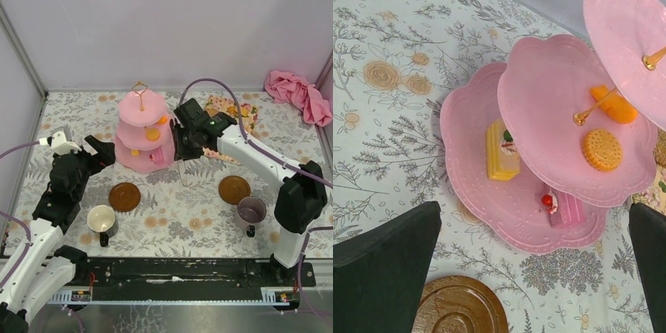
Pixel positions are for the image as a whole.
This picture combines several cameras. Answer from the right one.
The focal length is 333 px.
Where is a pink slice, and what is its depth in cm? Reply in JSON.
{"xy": [562, 207], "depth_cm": 39.5}
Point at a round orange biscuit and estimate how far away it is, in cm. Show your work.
Location: (602, 148)
Endpoints: (585, 134), (617, 166)
Apparent span = sqrt((617 - 585)**2 + (166 - 134)**2) = 45 px
Physical span ~ 4.8 cm
Depth = focal length * physical span / apparent span = 333 * 4.8 / 45 = 35.5 cm
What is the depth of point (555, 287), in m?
0.39
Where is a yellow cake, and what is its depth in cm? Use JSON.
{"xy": [503, 151], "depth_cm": 37.6}
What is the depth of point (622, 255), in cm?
46.0
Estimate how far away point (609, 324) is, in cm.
40.7
